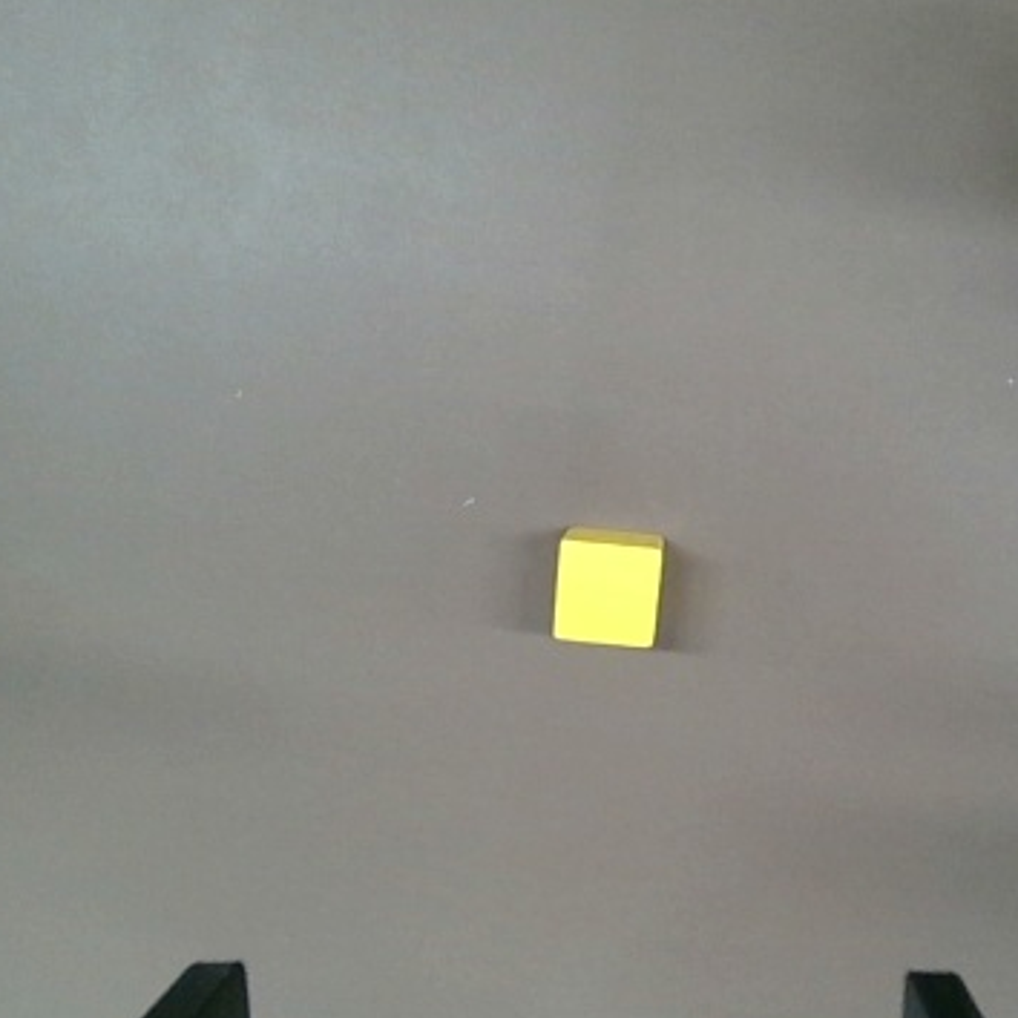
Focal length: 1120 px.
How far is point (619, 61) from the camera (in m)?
0.537
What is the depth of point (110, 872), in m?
0.633
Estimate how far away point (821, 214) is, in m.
0.548
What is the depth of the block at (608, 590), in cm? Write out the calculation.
Physical size ≈ 5.6 cm
Endpoints: (603, 644), (615, 530)
Size in the image = √((615 − 603)² + (644 − 530)²) = 115 px
Distance = focal length × physical size ÷ size in the image = 1120 × 5.6 ÷ 115 = 54.5 cm
